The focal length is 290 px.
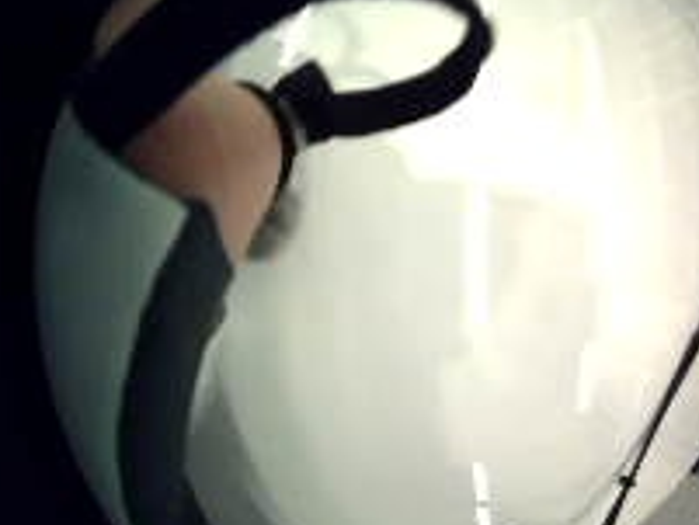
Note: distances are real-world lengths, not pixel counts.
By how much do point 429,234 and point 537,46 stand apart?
95mm

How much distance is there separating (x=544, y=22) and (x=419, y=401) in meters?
0.173

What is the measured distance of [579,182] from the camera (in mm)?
85

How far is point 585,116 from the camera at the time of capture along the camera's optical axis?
0.080 metres

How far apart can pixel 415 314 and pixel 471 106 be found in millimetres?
78

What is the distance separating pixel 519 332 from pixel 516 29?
13.0 cm

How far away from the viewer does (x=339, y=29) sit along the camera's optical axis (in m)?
0.078

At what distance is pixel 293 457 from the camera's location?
0.369 ft

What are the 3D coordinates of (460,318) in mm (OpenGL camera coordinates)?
(38, -20, -95)

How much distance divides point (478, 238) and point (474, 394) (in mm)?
63

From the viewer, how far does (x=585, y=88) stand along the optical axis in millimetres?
78

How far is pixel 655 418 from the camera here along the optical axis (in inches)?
3.82

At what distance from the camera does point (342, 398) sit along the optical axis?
0.105m

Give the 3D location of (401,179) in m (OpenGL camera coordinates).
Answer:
(0.017, 0.028, -0.094)

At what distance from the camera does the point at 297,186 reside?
0.313 feet

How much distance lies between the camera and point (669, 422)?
0.098m

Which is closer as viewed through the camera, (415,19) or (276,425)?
(415,19)

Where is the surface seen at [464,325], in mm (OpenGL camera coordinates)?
(40, -23, -95)

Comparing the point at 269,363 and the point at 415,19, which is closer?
the point at 415,19

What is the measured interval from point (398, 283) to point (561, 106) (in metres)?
0.098
